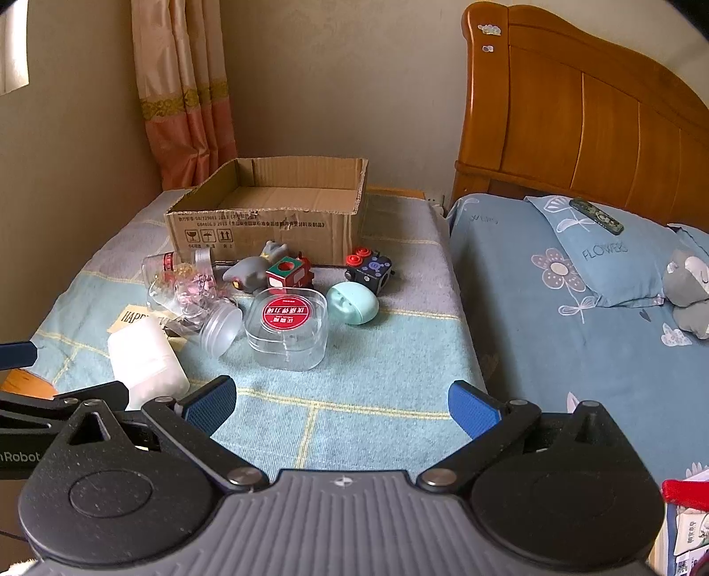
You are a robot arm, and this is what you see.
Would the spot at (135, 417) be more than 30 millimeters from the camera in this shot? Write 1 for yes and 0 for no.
1
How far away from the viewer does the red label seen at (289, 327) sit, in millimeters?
It's 292 millimeters away.
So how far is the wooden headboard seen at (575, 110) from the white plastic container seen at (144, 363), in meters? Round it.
Just about 1.15 meters.
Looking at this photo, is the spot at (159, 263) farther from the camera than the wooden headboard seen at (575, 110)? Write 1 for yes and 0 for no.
0
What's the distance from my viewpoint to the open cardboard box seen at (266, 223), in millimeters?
That's 383 millimeters.
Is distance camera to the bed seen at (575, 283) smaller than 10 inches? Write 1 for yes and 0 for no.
0
